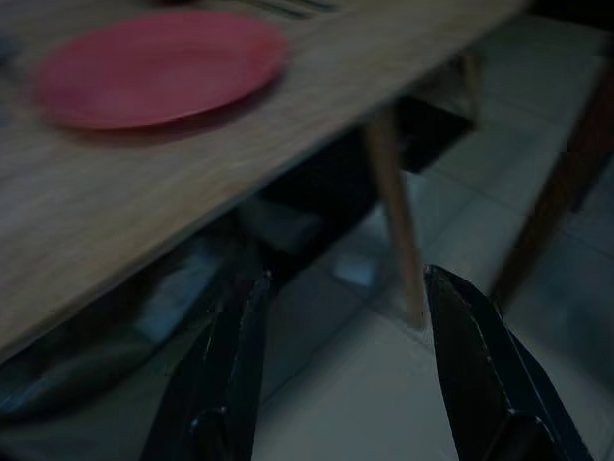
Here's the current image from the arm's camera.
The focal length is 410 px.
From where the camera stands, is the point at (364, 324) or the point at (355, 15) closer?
point at (355, 15)
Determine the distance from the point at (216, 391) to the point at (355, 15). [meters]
0.455
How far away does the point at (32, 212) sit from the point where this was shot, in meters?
0.261
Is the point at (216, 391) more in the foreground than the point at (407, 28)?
Yep.
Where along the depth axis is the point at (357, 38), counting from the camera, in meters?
0.398
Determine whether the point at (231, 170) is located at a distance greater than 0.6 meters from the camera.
Nope.
